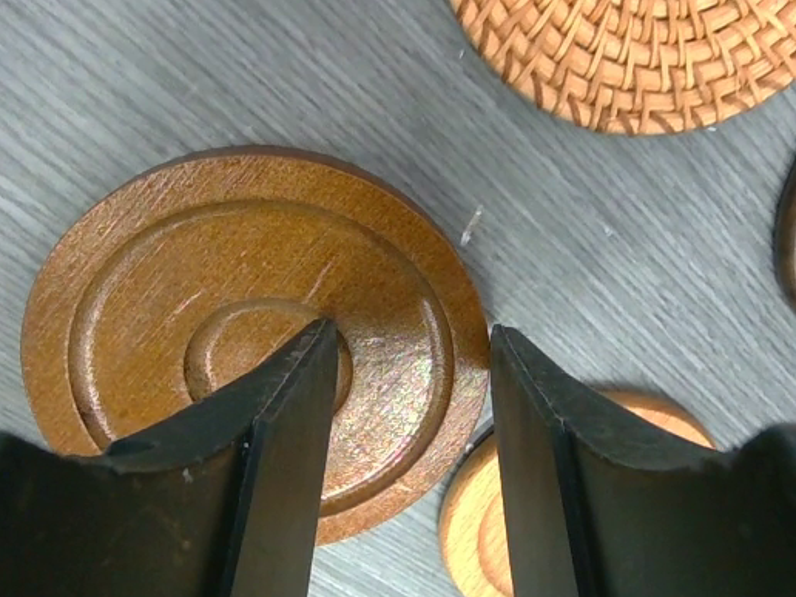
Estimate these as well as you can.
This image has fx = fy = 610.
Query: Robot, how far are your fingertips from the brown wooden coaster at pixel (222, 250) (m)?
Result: 0.048 meters
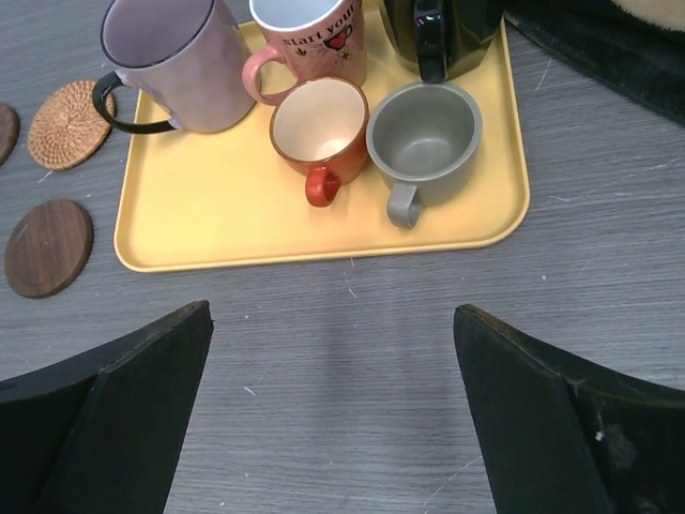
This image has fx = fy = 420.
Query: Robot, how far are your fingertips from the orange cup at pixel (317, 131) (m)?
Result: 0.184 meters
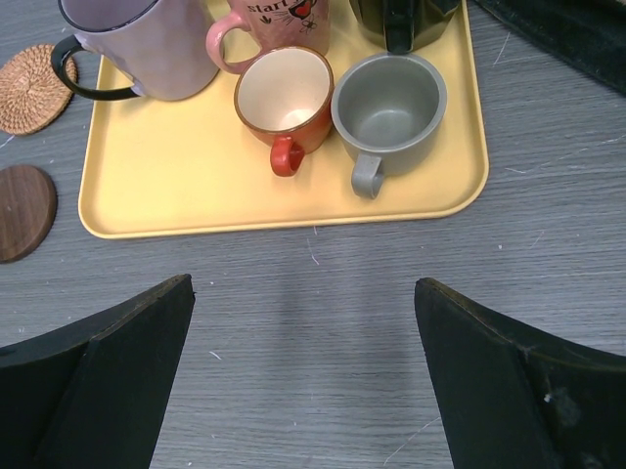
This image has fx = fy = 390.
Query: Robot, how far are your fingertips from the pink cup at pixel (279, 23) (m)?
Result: 0.181 meters
